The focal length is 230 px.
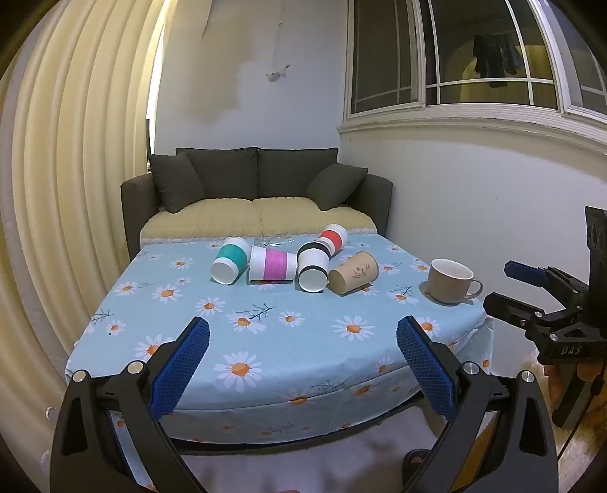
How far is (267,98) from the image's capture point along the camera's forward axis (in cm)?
137.7

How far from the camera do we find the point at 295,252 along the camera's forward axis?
0.622 metres

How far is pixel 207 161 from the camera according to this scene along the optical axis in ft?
4.149

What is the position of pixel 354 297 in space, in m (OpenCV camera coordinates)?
(0.096, 0.083, 0.440)

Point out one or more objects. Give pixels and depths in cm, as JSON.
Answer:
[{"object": "dark sofa", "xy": [258, 190], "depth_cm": 146.7}, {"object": "white wall", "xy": [474, 197], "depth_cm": 67.2}, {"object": "table", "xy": [266, 341], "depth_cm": 31.5}, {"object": "tan mug", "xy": [450, 281], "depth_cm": 38.8}]

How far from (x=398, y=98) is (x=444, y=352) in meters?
1.325

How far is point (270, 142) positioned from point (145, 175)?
2.969 ft

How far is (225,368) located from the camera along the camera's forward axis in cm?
26.0

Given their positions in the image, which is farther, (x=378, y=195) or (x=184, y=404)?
(x=378, y=195)

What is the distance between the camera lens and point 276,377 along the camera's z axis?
0.262 meters

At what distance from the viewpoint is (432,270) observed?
16.86 inches

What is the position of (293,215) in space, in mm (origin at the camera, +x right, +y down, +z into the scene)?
(-53, -182, 1094)

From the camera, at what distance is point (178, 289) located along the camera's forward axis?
0.415m

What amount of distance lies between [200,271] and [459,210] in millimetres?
894

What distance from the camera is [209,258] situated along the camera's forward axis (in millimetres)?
556

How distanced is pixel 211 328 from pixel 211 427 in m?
0.165

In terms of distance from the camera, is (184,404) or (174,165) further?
(174,165)

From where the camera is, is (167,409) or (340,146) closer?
(167,409)
